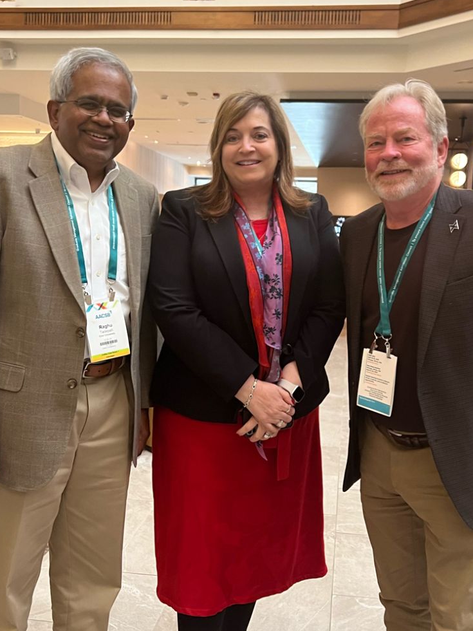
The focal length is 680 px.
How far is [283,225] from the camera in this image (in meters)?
1.83

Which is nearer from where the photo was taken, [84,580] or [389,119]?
[389,119]

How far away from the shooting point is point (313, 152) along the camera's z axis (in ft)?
51.6

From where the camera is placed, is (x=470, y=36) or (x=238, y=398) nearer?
(x=238, y=398)

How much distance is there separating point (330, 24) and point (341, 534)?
20.4 feet

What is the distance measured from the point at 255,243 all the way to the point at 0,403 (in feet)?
2.47

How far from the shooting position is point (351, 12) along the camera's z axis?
7750mm

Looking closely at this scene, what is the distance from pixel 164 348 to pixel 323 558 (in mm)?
819

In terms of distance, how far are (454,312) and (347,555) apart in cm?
205

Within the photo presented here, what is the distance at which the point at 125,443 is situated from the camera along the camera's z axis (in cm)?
186

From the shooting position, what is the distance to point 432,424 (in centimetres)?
156

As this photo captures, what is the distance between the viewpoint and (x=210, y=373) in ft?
5.58

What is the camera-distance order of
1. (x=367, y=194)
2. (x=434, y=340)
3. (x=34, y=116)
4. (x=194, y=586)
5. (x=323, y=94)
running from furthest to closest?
(x=367, y=194) > (x=34, y=116) > (x=323, y=94) > (x=194, y=586) > (x=434, y=340)

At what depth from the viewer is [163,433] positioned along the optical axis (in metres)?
1.89

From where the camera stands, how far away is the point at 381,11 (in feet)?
25.2

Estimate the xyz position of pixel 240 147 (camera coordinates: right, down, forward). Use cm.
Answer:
(1, -43, 175)

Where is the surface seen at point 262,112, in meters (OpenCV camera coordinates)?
(0.07, -0.52, 1.76)

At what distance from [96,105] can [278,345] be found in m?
0.75

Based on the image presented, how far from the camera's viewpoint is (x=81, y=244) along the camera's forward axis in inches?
67.2

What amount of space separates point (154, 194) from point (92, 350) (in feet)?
1.70

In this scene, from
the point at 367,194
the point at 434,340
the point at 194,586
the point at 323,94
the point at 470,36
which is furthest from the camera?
the point at 367,194

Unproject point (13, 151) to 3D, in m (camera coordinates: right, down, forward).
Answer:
(-0.54, -0.40, 1.69)

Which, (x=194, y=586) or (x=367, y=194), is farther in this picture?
(x=367, y=194)
